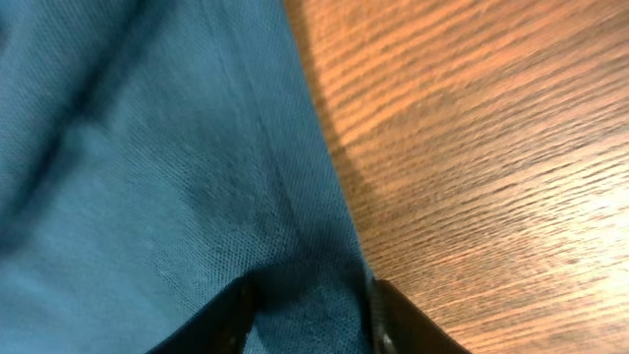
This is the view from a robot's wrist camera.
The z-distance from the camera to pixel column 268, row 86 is ninety-two millimetres.
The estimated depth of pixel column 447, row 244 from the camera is one hundred four millimetres.
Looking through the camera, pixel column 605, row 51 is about eighty-five millimetres away.
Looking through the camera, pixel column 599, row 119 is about eighty-nine millimetres away.
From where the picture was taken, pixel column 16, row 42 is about ninety-five millimetres away.
